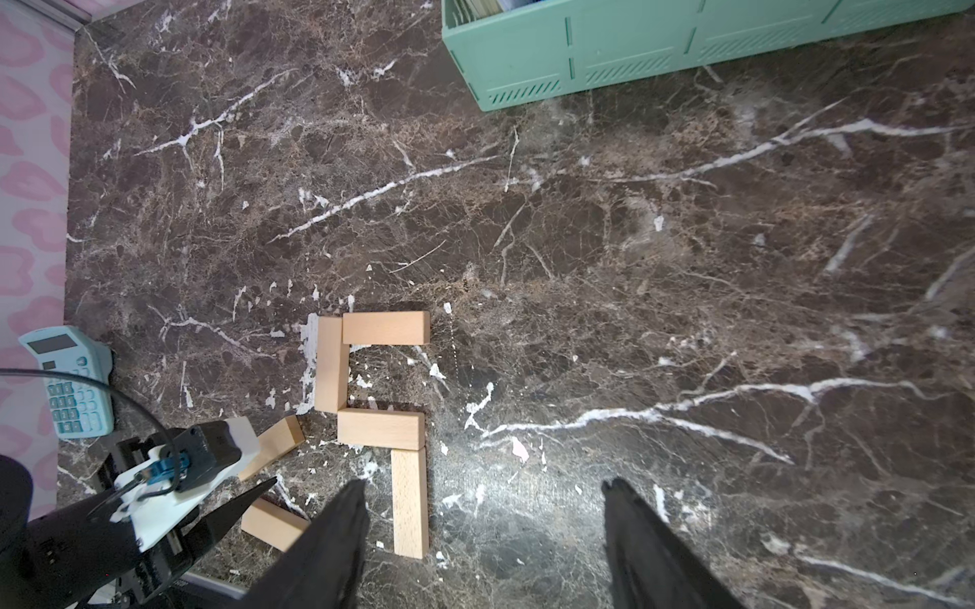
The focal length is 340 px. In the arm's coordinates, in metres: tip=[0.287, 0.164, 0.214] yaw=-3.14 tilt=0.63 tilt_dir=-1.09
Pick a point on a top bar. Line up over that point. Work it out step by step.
Top bar: pixel (385, 326)
Where the gripper would land: (562, 391)
Gap right in the image ≈ -0.164 m
Gap up in the image ≈ 0.050 m
Image right, in the arm's axes = (cos(yaw), sin(yaw)) = (cos(-3.14), sin(-3.14)) = (-1.000, -0.002)
Image up, in the arm's axes = (-sin(yaw), cos(yaw)) = (0.002, -1.000)
Move = gap right · image right + gap up · image up = -0.164 · (-1.000, -0.002) + 0.050 · (0.002, -1.000) = (0.164, -0.050) m
Goal = tip + move = (0.287, 0.164) + (0.164, -0.050) = (0.451, 0.114) m
Length of the move = √(0.164² + (-0.050)²) = 0.171 m
Lined up already (within 0.02 m)? 0.171 ≥ 0.02, so no
